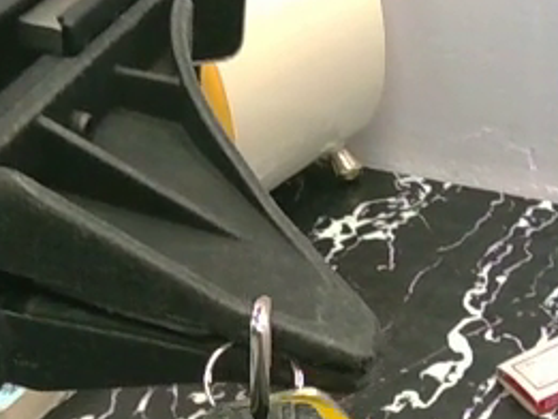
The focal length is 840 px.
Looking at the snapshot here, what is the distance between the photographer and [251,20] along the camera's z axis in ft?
1.84

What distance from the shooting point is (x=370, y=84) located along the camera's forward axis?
0.67 m

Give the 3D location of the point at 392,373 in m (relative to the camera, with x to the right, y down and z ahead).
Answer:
(0.071, 0.102, 0.518)

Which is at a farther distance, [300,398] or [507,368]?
[507,368]

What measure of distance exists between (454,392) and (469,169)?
247 mm

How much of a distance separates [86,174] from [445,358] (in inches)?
15.39

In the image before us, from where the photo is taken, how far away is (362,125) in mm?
704

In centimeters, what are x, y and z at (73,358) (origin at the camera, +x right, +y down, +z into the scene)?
(-4.2, 3.0, 17.0)

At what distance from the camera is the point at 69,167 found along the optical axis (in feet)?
0.56

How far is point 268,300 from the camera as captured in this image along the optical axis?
0.15 m

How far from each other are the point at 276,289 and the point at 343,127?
1.723 ft

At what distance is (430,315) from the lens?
55.8cm

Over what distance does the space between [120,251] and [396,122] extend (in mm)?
590

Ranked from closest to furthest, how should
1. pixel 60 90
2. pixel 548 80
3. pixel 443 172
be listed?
pixel 60 90, pixel 548 80, pixel 443 172

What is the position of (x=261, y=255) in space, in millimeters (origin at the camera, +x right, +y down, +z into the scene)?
(-3, 9, 168)

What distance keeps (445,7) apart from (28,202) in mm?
545

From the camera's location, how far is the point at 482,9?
24.76 inches

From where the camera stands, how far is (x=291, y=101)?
60.4 cm

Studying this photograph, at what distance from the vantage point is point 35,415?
1.779 feet

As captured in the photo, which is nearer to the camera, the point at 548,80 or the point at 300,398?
the point at 300,398

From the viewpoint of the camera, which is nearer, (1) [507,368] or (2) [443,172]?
(1) [507,368]

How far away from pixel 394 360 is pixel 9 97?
397 millimetres

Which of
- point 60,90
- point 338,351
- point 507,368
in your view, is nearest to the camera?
point 338,351
